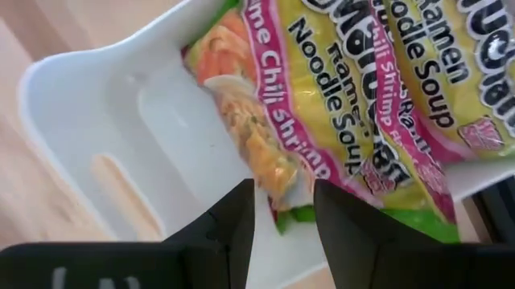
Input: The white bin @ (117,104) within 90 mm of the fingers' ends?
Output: No
